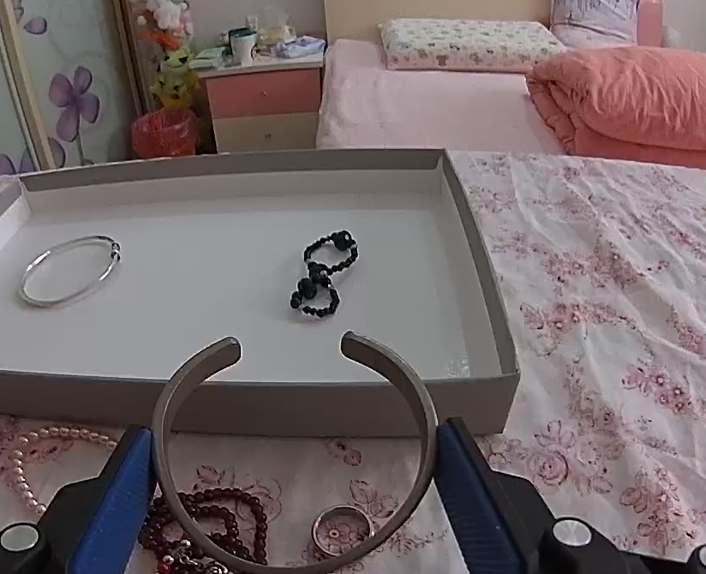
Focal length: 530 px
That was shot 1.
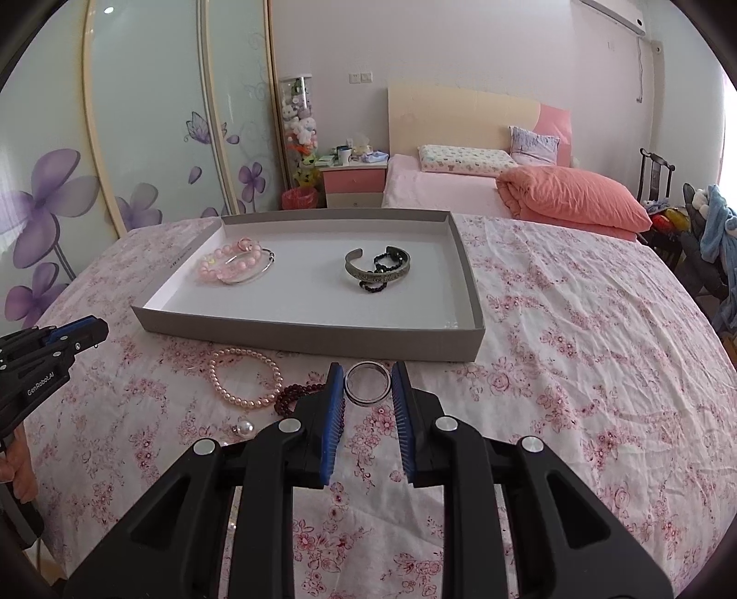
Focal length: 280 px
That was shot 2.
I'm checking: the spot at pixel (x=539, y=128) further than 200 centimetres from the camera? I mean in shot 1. no
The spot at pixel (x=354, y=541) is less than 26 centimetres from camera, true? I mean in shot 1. yes
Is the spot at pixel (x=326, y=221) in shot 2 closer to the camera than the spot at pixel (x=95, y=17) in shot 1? yes
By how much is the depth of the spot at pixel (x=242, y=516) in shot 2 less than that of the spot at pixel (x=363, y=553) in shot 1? 7.6 centimetres
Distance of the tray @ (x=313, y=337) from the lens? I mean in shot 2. 19.6 centimetres
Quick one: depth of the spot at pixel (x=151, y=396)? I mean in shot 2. 17.9 centimetres
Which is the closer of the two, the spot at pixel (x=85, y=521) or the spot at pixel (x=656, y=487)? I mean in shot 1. the spot at pixel (x=85, y=521)
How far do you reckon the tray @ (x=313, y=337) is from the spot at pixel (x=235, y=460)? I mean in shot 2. 13.2 centimetres
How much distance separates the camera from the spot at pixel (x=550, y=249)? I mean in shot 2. 32.6 centimetres
